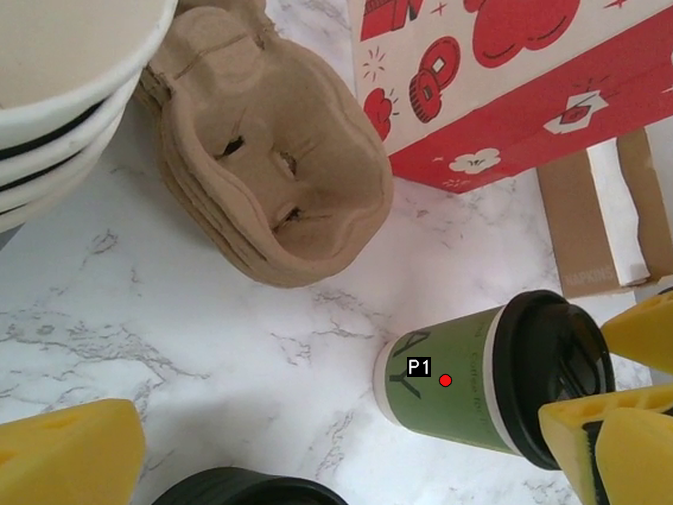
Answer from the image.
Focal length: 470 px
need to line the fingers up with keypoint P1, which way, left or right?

right

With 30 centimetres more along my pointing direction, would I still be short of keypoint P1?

No

